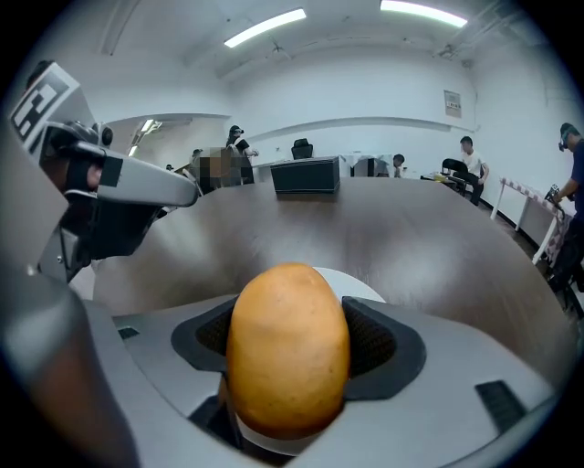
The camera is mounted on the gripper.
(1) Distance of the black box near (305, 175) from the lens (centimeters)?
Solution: 42.1cm
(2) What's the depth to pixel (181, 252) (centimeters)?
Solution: 26.3cm
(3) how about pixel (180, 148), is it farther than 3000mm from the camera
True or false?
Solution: True
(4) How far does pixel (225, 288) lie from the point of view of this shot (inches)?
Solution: 6.6in
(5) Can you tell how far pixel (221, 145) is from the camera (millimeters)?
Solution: 3762mm
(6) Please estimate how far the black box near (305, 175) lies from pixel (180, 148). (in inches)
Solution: 257.9in
